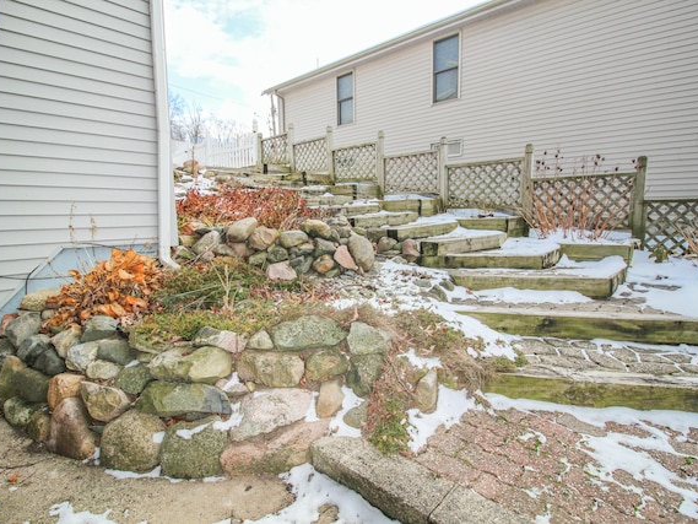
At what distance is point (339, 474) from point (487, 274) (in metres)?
2.60

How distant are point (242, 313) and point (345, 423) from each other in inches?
40.4

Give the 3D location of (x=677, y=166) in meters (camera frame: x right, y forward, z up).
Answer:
(5.79, 6.18, 1.69)

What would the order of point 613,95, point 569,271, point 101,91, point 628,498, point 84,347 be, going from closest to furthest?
point 628,498 → point 84,347 → point 101,91 → point 569,271 → point 613,95

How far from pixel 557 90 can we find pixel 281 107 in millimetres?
8968

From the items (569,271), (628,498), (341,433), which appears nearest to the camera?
(628,498)

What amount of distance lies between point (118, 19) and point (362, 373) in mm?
3727

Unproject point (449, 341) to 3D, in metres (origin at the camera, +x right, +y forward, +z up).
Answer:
(0.64, 2.28, -0.51)

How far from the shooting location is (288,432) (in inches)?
78.8

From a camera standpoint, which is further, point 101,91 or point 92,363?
point 101,91

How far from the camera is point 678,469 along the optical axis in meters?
1.58

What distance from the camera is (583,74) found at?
22.7ft

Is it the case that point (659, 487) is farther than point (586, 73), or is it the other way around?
point (586, 73)

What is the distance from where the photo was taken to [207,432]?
2031 mm

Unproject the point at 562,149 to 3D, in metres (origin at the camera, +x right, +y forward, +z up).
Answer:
(4.36, 7.22, 2.30)

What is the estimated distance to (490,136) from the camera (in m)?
8.12

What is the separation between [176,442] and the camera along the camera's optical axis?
6.67 ft

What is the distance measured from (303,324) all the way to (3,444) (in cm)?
199

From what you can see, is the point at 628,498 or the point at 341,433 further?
the point at 341,433

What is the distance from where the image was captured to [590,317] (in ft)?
8.88

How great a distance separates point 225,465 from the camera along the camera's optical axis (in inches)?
77.2

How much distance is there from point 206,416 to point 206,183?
507 centimetres

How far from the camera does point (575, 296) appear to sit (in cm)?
343
